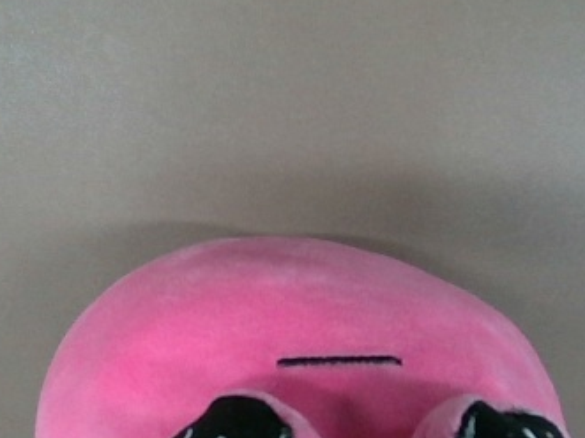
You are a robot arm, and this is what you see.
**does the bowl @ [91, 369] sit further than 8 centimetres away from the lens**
I can't answer that: there isn't a bowl in the photo.

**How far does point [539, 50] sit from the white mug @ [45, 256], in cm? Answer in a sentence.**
I don't see the white mug anywhere in the frame.

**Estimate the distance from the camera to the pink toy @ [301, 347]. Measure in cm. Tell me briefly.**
Somewhere near 19.3 centimetres.

